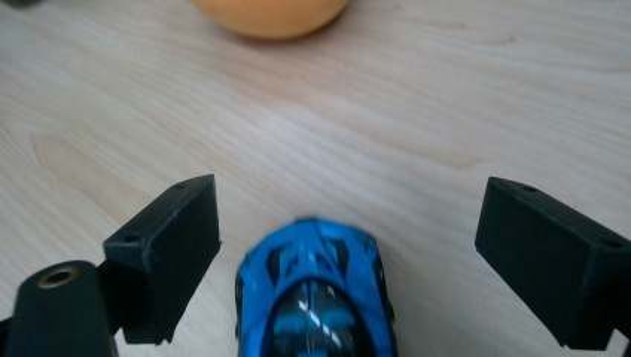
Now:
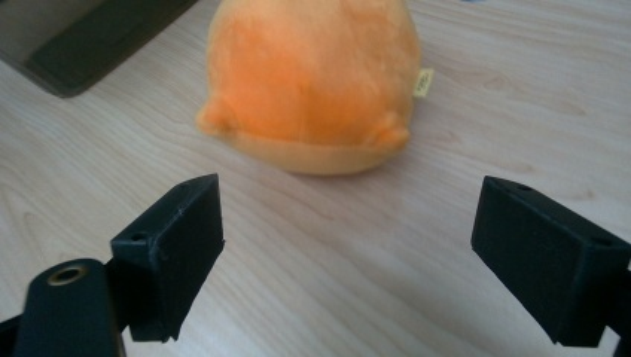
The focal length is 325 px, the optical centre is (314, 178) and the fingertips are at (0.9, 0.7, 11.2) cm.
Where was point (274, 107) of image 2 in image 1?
out of view
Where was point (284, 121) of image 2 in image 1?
out of view
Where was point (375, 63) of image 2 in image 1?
out of view
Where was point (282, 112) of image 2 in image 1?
out of view
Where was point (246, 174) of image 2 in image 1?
[210, 53]
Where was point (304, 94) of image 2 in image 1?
out of view
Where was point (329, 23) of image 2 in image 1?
out of view
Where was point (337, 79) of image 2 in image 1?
out of view
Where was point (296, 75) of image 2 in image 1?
out of view
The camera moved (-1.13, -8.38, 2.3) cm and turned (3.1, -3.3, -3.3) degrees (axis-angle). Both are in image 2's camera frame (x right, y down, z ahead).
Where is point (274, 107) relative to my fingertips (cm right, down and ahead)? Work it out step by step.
Same point in image 1: out of view, so can't triangulate
Depth ≈ 15.7 cm
Right of the camera = (x - centre x) × depth / focal length = (274 - 314) × 15.7 / 325 = -1.9 cm
Down from the camera = (y - centre y) × depth / focal length = (107 - 178) × 15.7 / 325 = -3.4 cm
From the fingertips = (right, down, depth) - fingertips = (-1.9, -3.4, 15.7) - (0.9, 0.7, 11.2) = (-2.8, -4.1, 4.5) cm
If I closed now, would that point be between the fingertips? no
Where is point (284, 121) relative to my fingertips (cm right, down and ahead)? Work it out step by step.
Same point in image 1: out of view, so can't triangulate
Depth ≈ 15.8 cm
Right of the camera = (x - centre x) × depth / focal length = (284 - 314) × 15.8 / 325 = -1.5 cm
Down from the camera = (y - centre y) × depth / focal length = (121 - 178) × 15.8 / 325 = -2.8 cm
From the fingertips = (right, down, depth) - fingertips = (-1.5, -2.8, 15.8) - (0.9, 0.7, 11.2) = (-2.4, -3.5, 4.6) cm
If I closed now, would that point be between the fingertips? no
